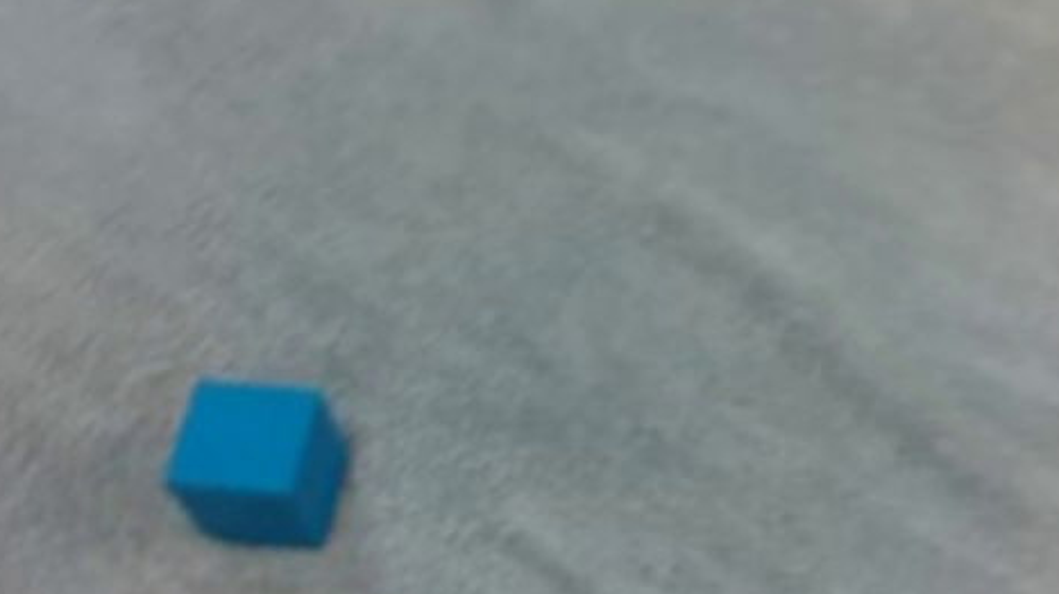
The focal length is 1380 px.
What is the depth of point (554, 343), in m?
0.50
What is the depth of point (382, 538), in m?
0.46
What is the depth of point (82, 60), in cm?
57.1
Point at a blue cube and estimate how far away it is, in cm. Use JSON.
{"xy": [261, 452], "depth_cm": 43.5}
